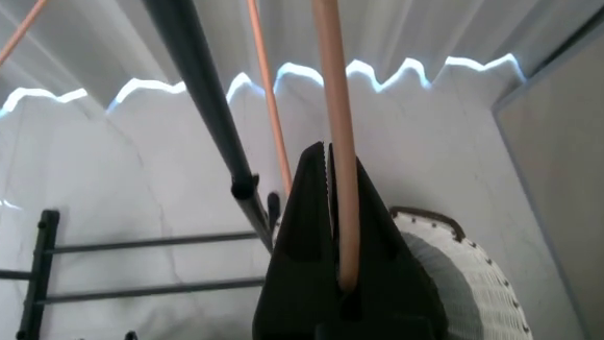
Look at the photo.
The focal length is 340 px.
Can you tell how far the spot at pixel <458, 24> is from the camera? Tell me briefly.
The spot at pixel <458, 24> sits about 103.0cm away.
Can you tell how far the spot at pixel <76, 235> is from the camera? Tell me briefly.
The spot at pixel <76, 235> sits about 106.5cm away.
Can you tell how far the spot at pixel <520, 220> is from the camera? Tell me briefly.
The spot at pixel <520, 220> sits about 111.5cm away.
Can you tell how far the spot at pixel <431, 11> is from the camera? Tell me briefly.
The spot at pixel <431, 11> sits about 100.1cm away.
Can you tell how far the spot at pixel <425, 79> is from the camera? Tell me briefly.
The spot at pixel <425, 79> sits about 127.3cm away.
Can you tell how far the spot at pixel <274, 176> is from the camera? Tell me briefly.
The spot at pixel <274, 176> sits about 114.1cm away.
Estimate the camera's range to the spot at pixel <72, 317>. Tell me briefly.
Close to 98.4cm.
